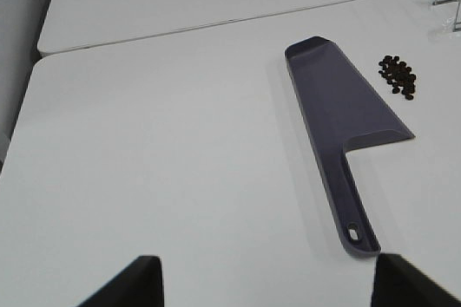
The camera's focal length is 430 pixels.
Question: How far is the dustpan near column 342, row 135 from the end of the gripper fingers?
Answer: around 40.3cm

